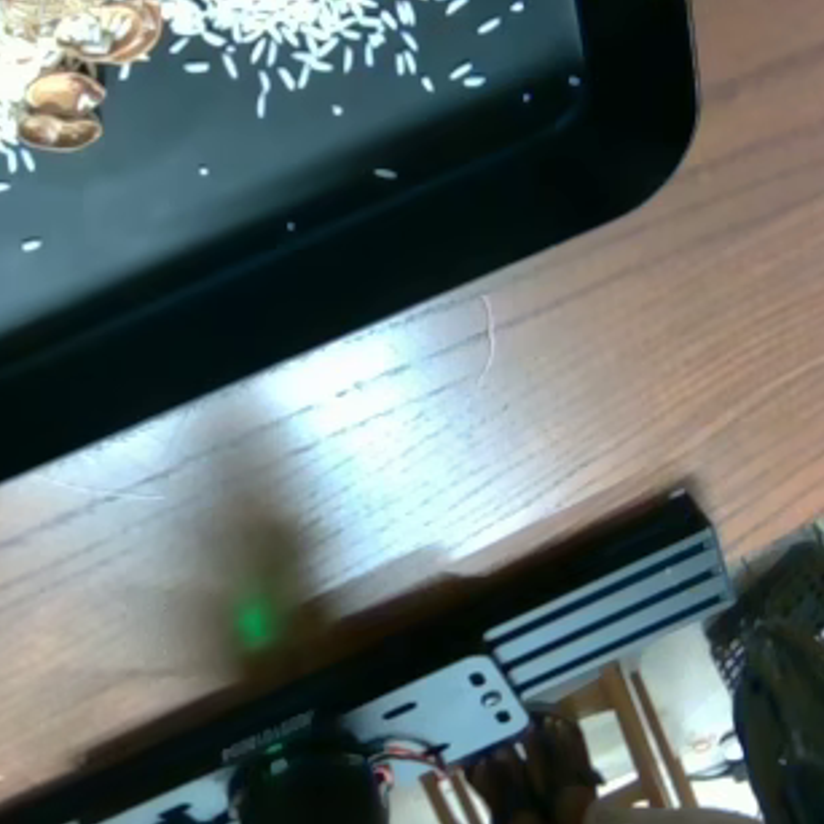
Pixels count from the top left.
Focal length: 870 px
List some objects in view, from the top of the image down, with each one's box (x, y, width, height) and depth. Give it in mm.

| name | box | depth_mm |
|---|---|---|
| brown nut shell | [24, 72, 83, 46] | 220 |
| brown nut shell | [19, 113, 83, 40] | 226 |

